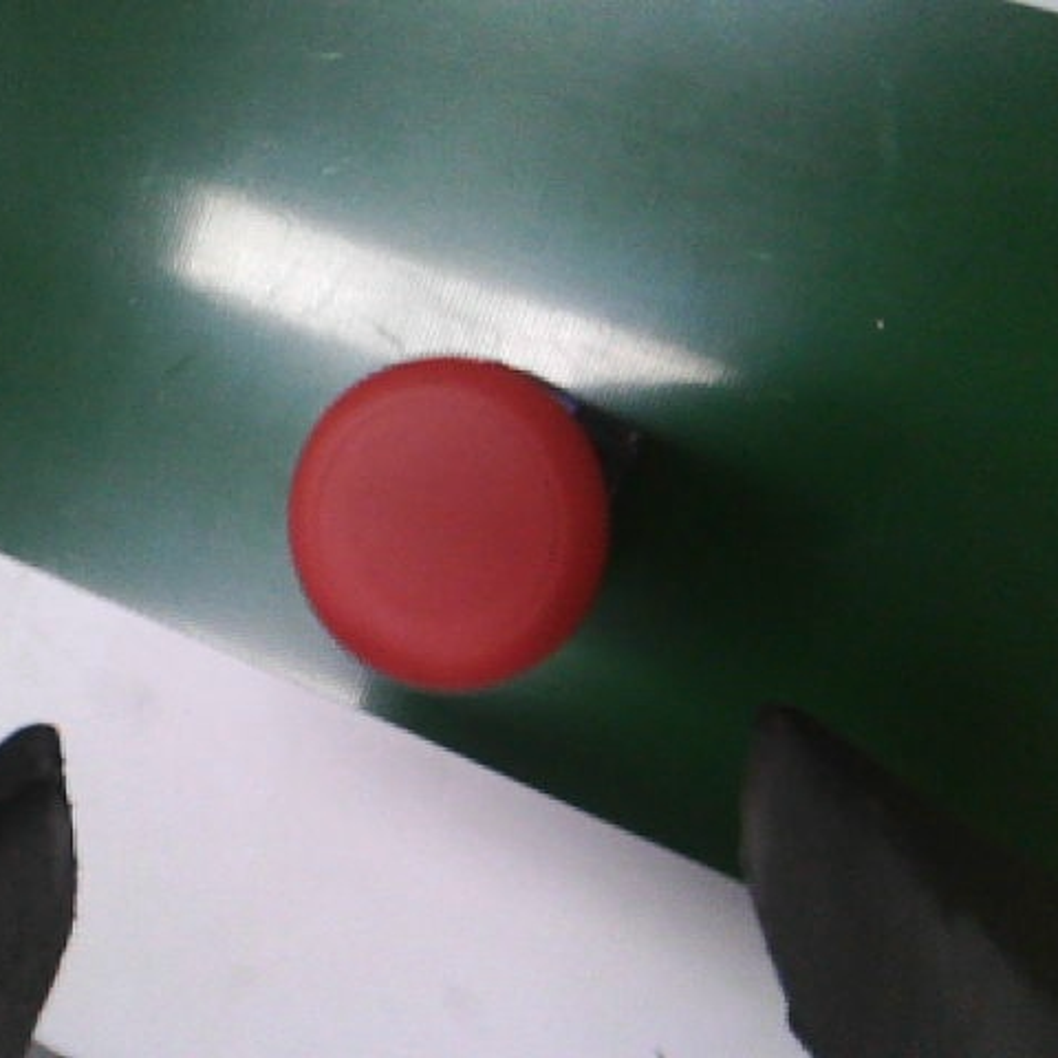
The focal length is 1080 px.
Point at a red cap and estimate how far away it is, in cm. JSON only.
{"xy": [448, 521], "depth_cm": 11.2}
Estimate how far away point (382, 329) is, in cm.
20.2
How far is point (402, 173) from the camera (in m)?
0.20
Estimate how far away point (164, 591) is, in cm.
21.6
